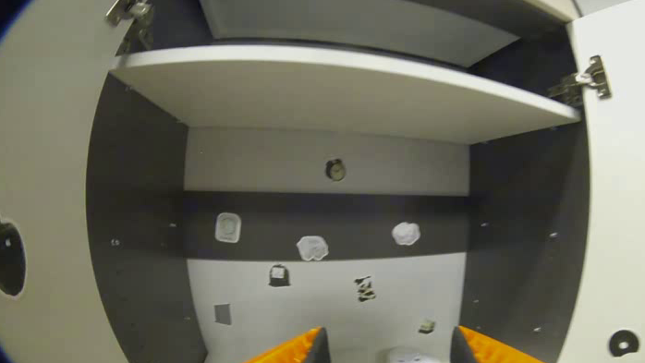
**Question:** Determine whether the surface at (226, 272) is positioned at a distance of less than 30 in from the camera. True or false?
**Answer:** True

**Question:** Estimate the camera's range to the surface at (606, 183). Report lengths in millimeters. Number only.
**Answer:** 201

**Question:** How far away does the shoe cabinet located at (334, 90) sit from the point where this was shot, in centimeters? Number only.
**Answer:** 28.4

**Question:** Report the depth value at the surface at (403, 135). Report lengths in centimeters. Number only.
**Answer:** 45.7

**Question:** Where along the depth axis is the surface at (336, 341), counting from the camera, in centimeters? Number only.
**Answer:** 45.7

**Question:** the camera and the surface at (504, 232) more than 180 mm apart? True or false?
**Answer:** True

